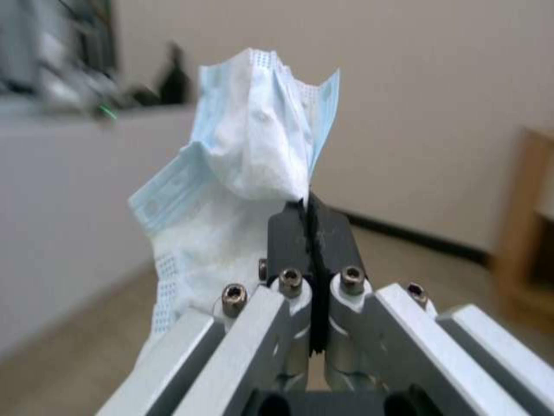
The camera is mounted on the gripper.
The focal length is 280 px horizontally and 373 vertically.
Which lies at a shorter distance from the camera: the surface at (26, 279) or the surface at (108, 307)?
A. the surface at (108, 307)
B. the surface at (26, 279)
B
Need the closer of the surface at (365, 247) and the surface at (510, 99) to the camera.
A. the surface at (510, 99)
B. the surface at (365, 247)
A
Give me the range from the camera to the surface at (521, 134).
A. 35.9 cm
B. 172.4 cm
C. 102.1 cm
D. 60.5 cm
C
is the surface at (397, 73) closer than 80 cm to the camera
A. No
B. Yes
A
distance from camera to the surface at (442, 151)?
A. 60.5 cm
B. 116.4 cm
B
